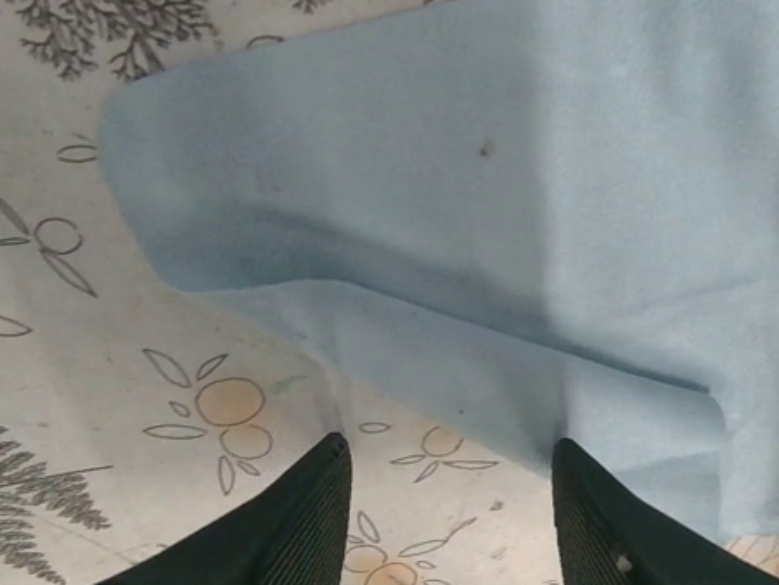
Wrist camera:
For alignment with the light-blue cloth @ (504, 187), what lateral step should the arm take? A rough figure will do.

right: 0.01 meters

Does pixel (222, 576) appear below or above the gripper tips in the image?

below

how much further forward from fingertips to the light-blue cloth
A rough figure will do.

0.02 meters

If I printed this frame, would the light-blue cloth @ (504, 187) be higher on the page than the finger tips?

yes

